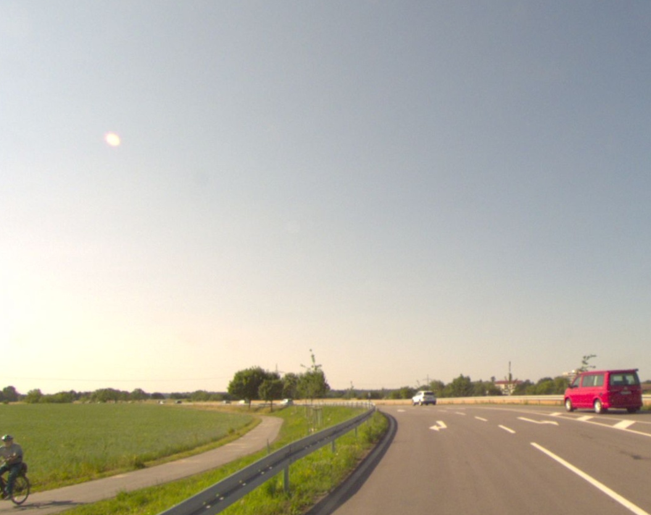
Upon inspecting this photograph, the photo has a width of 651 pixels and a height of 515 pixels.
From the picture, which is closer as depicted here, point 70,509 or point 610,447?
point 610,447

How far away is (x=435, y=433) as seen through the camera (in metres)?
18.1

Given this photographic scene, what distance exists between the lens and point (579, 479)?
26.9ft

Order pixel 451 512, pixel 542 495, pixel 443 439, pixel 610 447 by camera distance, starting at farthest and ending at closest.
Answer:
pixel 443 439 > pixel 610 447 > pixel 542 495 > pixel 451 512

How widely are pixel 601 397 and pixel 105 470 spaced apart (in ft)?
67.2

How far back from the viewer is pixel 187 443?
35.1 m

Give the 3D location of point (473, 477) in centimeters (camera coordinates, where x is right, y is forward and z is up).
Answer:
(259, 920, -379)

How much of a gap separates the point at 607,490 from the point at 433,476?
3425 millimetres

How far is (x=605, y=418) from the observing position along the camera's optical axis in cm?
2005

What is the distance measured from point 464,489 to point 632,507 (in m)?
2.83

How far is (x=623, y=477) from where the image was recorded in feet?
26.3

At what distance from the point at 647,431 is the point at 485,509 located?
425 inches

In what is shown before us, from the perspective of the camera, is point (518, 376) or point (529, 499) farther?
point (518, 376)

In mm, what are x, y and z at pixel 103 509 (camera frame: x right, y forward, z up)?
(-4904, 13521, -5728)

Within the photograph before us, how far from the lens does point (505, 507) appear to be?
6704 millimetres

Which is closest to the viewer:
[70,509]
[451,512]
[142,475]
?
[451,512]

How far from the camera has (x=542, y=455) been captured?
11187 mm

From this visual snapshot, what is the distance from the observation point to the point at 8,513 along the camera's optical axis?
14259mm

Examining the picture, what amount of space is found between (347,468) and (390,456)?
7.85 ft

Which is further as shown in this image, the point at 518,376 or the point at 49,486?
the point at 518,376

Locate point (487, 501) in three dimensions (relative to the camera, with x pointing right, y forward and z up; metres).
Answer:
(2.23, 7.16, -3.34)

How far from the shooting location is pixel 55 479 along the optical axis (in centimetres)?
2041

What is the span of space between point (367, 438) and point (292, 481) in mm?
6095
